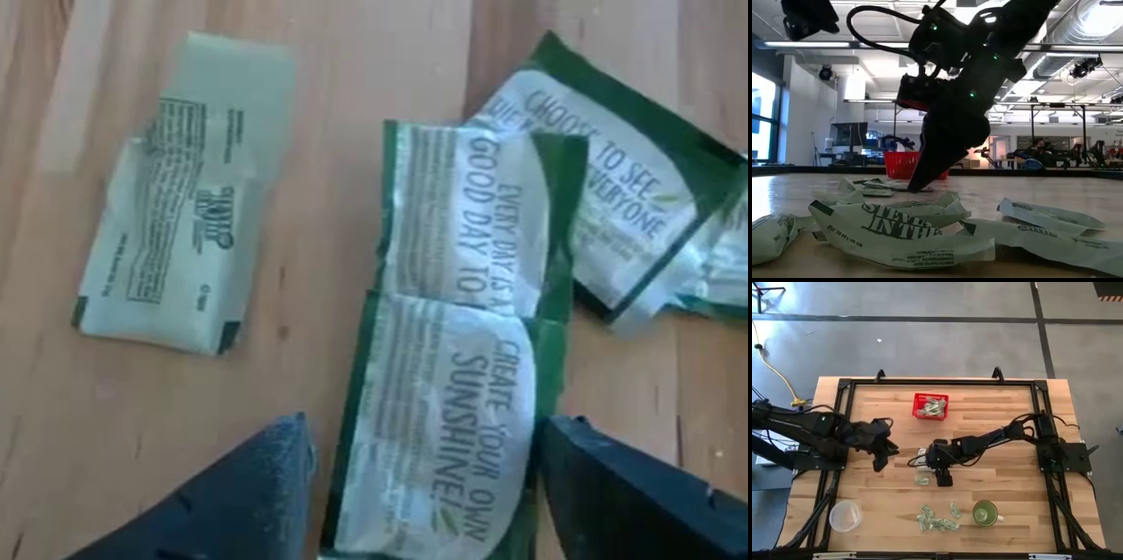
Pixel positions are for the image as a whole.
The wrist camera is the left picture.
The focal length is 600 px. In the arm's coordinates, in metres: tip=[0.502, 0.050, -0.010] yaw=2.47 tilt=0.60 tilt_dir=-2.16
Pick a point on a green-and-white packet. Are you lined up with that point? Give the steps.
Green-and-white packet: pixel (455, 445)
Going straight down, the gripper lands at: (432, 438)
Error right in the image ≈ 0.004 m
Error up in the image ≈ -0.002 m
Image right, in the arm's axes = (cos(yaw), sin(yaw)) = (cos(2.47), sin(2.47)) = (-0.783, 0.622)
Image up, in the arm's axes = (-sin(yaw), cos(yaw)) = (-0.622, -0.783)
Move = error right · image right + error up · image up = 0.004 · (-0.783, 0.622) + (-0.002) · (-0.622, -0.783) = (-0.002, 0.004) m
New position = tip + move = (0.502, 0.050) + (-0.002, 0.004) = (0.500, 0.054) m
Length of the move = √((-0.002)² + 0.004²) = 0.004 m
Lined up (within 0.02 m)? 0.004 < 0.02, so yes
